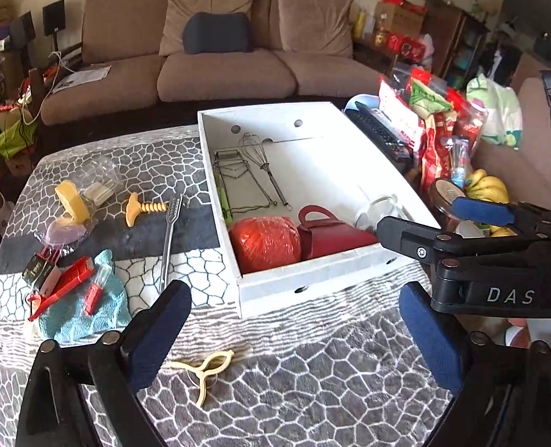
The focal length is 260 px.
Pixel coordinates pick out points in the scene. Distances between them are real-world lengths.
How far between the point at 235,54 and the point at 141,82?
50.5 centimetres

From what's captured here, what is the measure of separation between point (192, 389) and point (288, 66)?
131.9cm

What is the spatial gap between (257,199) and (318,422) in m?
0.375

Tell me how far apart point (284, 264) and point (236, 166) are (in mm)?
289

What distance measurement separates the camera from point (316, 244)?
13.20 inches

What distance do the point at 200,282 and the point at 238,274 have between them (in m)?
0.121

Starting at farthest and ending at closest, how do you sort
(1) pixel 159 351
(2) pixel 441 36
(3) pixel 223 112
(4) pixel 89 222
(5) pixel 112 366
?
1. (2) pixel 441 36
2. (3) pixel 223 112
3. (4) pixel 89 222
4. (1) pixel 159 351
5. (5) pixel 112 366

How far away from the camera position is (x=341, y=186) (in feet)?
1.709

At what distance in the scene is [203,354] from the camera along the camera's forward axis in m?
0.291

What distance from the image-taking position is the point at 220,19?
1031 mm

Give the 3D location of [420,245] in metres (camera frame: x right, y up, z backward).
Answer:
(0.077, -0.013, -0.122)

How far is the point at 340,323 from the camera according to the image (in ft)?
1.113

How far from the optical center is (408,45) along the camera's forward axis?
4.912ft

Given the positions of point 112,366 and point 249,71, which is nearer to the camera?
point 112,366

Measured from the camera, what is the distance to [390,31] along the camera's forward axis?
1.472 metres

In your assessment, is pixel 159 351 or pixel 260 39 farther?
pixel 260 39

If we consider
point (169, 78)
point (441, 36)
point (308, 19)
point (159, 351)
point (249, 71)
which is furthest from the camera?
point (441, 36)

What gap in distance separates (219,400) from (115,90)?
1.125 metres

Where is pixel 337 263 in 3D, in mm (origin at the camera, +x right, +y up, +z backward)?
(71, -46, -288)

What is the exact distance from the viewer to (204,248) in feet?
1.298

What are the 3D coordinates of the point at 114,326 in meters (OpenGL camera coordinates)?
(-0.218, -0.139, -0.280)

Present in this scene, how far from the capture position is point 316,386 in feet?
0.913

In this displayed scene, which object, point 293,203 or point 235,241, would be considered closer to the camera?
point 235,241
